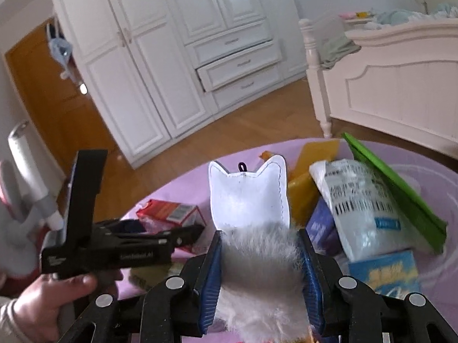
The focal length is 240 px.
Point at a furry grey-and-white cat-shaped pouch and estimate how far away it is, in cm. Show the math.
Position in the image: (252, 202)
Edge pixels: (210, 196), (286, 190)
Apparent size = sqrt((286 - 210)^2 + (196 - 190)^2) = 76 px
Physical size ≈ 4.3 cm
Depth = focal length * physical size / apparent size = 240 * 4.3 / 76 = 13.6 cm
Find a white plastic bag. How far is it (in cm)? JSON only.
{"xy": [363, 210], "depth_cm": 16.9}
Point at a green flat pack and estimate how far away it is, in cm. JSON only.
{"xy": [398, 191], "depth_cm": 18.0}
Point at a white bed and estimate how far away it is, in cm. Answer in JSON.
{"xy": [448, 87], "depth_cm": 61.1}
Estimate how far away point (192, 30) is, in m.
1.746
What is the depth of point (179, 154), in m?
1.915
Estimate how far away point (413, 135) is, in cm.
88.7
